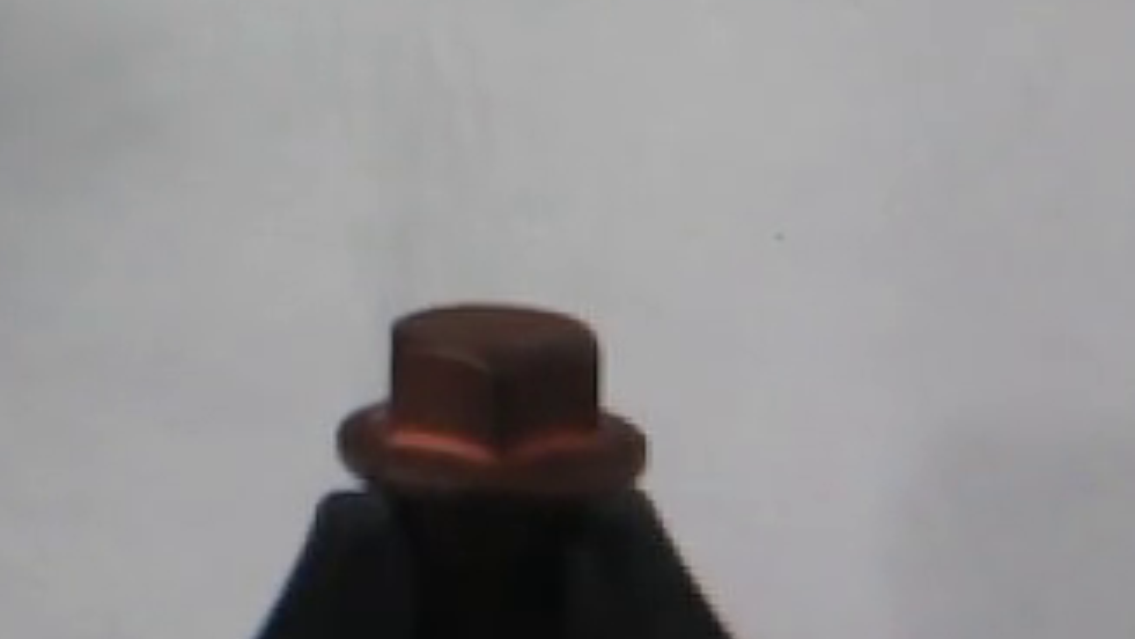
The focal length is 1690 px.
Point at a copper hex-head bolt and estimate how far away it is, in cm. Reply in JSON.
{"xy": [494, 411], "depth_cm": 10.3}
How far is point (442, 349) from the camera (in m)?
0.103
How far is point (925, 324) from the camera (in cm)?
39.3
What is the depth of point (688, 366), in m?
0.388
